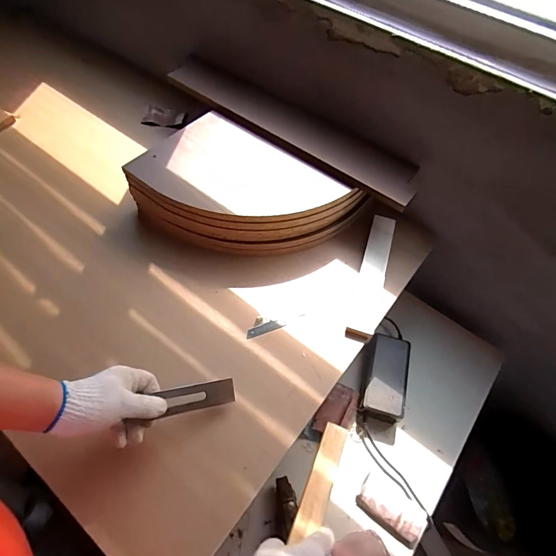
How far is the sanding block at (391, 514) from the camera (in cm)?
67.4
